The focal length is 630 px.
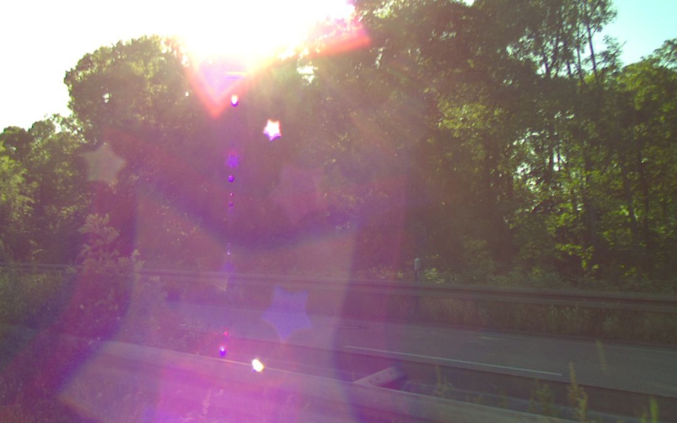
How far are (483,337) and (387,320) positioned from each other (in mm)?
2500

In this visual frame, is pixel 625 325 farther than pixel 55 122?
No

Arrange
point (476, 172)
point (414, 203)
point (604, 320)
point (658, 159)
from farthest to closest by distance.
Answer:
1. point (658, 159)
2. point (414, 203)
3. point (476, 172)
4. point (604, 320)

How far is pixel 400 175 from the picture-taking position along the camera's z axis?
2817 centimetres

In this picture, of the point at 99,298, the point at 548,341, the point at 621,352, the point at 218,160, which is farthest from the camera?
the point at 218,160

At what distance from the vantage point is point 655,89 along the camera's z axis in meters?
48.5

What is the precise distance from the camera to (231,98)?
1903 centimetres

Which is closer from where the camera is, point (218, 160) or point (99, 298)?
point (99, 298)

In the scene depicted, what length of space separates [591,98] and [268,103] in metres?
14.1

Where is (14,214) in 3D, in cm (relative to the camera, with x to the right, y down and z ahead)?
(-1778, 11, 3236)

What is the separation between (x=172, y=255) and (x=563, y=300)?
15.3 metres

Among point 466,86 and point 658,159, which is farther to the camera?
point 658,159

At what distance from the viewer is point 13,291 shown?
5152 mm

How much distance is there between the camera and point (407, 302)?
1400cm

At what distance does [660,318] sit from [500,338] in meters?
2.60

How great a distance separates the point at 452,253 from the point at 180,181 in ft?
49.0

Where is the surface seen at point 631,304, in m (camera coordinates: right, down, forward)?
(4.91, 1.55, 11.89)

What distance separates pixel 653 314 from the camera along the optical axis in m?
12.6

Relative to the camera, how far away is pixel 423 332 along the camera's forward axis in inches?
466

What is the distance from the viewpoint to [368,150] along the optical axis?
26.4 m

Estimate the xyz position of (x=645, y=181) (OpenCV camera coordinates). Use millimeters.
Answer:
(25169, -2380, 58585)

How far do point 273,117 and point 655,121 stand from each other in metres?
45.3

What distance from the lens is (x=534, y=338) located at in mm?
11612
